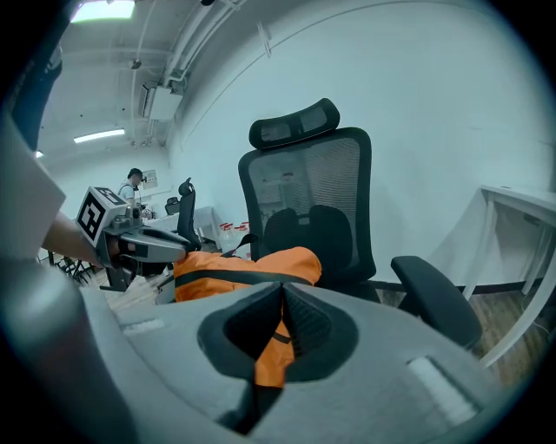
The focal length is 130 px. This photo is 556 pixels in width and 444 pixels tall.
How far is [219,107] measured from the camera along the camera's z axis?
1.298 m

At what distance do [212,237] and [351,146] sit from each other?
2.477 m

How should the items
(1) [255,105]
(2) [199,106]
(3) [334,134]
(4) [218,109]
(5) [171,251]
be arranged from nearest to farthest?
(5) [171,251] < (3) [334,134] < (1) [255,105] < (4) [218,109] < (2) [199,106]

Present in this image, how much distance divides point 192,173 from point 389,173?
2893mm

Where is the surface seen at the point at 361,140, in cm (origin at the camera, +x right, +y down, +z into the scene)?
(28.5, -26.8, 37.4)

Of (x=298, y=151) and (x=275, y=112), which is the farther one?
(x=275, y=112)

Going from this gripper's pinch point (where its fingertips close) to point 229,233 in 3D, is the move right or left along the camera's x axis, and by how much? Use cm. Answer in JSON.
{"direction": "left", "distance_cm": 56.4}

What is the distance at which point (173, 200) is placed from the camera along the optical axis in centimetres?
283.2

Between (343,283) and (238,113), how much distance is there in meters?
1.677

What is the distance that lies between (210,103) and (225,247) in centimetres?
202.7

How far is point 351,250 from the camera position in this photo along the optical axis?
39.9 centimetres

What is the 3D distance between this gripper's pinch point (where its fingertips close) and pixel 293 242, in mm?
373

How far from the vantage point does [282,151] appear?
49.2 centimetres

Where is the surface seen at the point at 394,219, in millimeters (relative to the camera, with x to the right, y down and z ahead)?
(685, 12, 635)

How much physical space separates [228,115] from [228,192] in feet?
3.061

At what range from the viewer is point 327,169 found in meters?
0.431

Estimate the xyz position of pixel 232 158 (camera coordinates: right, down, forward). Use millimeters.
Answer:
(-544, -685, 1377)

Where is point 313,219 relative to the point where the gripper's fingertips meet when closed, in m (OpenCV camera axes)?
(0.121, -0.046, 0.337)

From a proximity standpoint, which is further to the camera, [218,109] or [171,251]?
[218,109]

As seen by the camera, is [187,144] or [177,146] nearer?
[187,144]

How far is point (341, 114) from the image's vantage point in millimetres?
649

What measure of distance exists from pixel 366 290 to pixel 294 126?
68.9 cm

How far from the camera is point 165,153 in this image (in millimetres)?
3281

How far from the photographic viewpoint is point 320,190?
43.8cm

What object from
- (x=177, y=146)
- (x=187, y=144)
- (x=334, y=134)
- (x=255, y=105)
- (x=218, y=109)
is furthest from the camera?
(x=177, y=146)

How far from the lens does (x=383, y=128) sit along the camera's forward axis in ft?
1.762

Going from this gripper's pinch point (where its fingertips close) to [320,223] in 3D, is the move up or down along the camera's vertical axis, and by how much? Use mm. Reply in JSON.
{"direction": "up", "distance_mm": 35}
